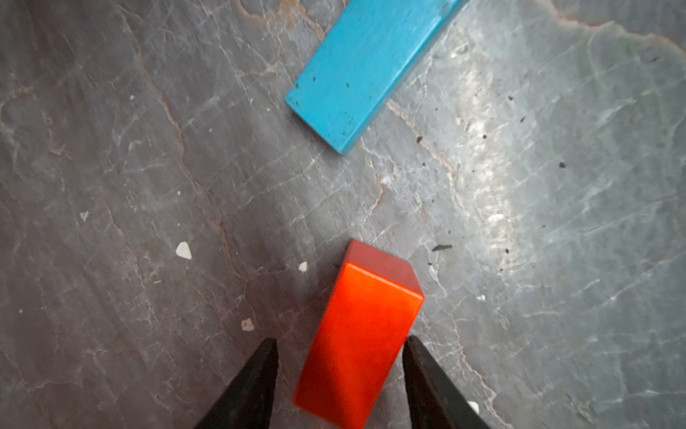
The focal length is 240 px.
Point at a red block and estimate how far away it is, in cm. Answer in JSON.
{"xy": [377, 297], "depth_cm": 8.2}
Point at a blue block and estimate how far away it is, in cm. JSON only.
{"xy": [382, 31], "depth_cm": 8.3}
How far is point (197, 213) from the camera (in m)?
0.120
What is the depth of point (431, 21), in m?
0.081
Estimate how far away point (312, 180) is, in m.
0.109
